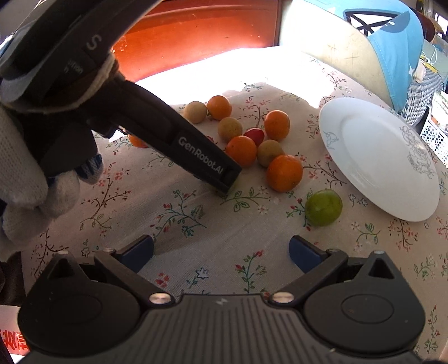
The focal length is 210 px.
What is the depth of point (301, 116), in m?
0.251
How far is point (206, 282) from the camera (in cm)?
14.0
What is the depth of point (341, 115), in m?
0.237
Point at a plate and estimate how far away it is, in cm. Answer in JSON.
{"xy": [380, 154], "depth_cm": 20.7}
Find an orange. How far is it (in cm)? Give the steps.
Position in the image: (285, 171)
Endpoints: (272, 188), (297, 158)
Size in pixels = sqrt((297 - 272)**2 + (188 - 158)**2) = 39 px
True size ~ 3.4 cm
Distance from the camera = focal length * true size / size in pixels = 210 * 3.4 / 39 = 18.3 cm
